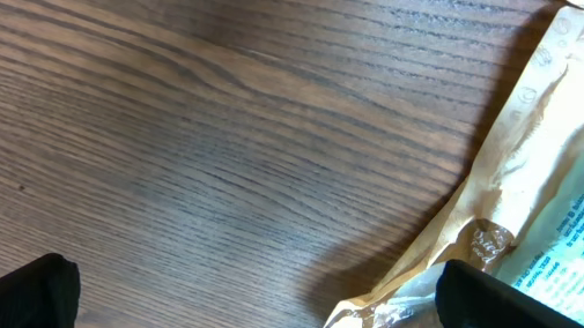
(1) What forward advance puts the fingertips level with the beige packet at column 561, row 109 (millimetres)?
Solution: 49 mm
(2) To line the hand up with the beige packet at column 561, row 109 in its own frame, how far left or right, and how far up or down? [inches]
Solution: Right 4.2 in; up 1.1 in
